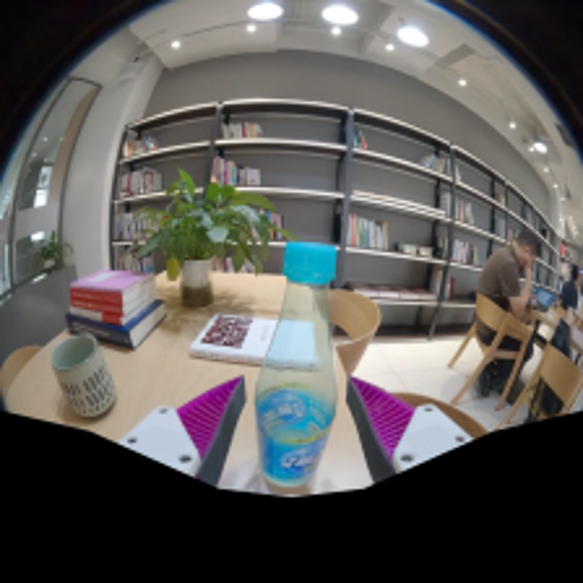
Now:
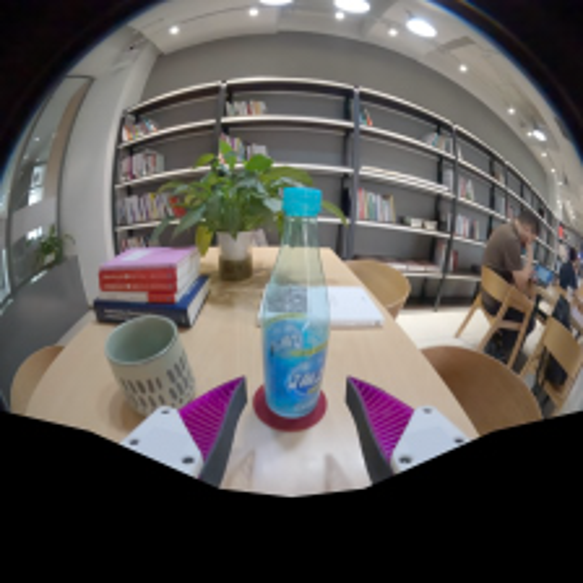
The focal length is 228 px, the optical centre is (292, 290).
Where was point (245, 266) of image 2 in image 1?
[205, 293]
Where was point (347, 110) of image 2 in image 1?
[342, 133]
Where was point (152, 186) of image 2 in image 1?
[148, 204]
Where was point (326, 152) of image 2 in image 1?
[319, 176]
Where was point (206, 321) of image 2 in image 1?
[150, 345]
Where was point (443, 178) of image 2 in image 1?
[441, 202]
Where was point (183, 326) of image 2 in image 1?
[126, 347]
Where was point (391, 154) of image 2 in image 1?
[386, 179]
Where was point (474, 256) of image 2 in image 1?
[472, 282]
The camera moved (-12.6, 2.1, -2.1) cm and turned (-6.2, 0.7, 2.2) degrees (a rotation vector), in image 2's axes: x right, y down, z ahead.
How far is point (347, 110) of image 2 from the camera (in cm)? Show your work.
In image 1: (342, 133)
Lens distortion: too large to triangulate
Depth ~ 153.6 cm
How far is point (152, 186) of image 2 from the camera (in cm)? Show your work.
In image 1: (148, 204)
Lens distortion: too large to triangulate
Depth ~ 172.7 cm
